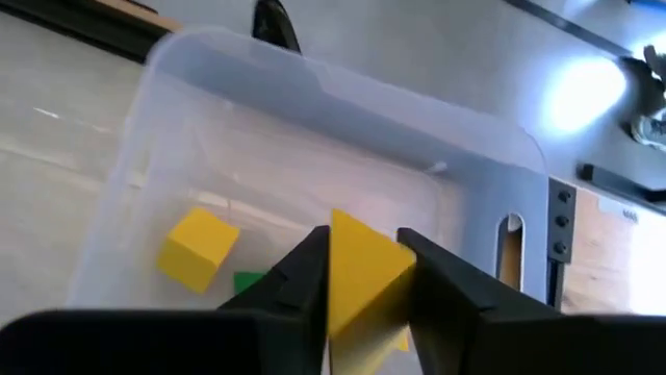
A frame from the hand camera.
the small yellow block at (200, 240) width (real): 3.2 centimetres.
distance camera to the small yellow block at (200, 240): 19.1 centimetres.
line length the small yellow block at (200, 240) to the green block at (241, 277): 3.4 centimetres.
